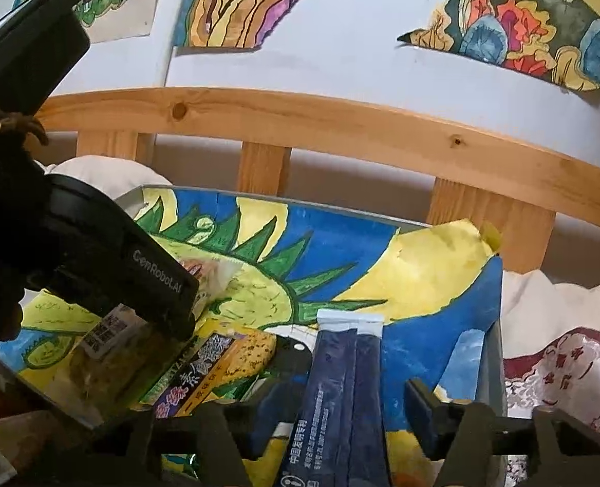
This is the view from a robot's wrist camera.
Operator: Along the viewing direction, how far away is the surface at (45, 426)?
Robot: 14.0 centimeters
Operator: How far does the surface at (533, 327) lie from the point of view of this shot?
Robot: 20.9 centimeters
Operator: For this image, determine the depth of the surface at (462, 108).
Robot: 35.7 centimeters
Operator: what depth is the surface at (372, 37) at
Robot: 37.3 centimeters
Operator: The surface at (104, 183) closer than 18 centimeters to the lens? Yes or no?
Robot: no
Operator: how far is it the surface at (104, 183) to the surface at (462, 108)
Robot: 38.7 centimeters
